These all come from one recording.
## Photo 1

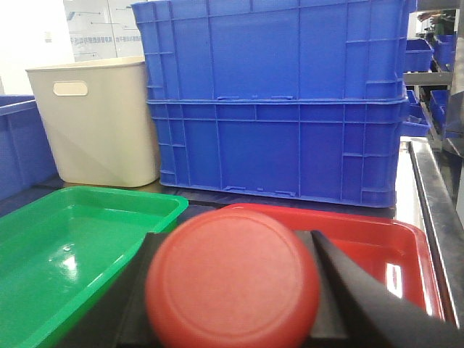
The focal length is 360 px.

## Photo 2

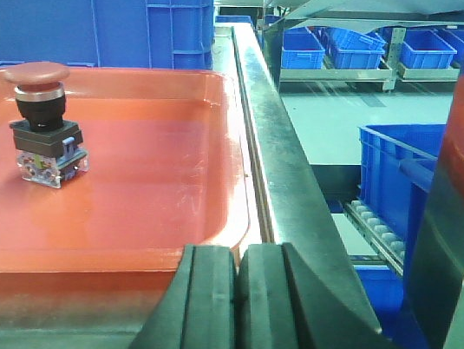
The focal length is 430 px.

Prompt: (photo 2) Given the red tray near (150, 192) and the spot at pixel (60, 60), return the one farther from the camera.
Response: Probably the spot at pixel (60, 60).

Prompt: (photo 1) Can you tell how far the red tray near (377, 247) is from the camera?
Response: That's 44.1 centimeters.

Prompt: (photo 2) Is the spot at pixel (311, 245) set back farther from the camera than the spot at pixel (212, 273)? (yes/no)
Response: Yes.

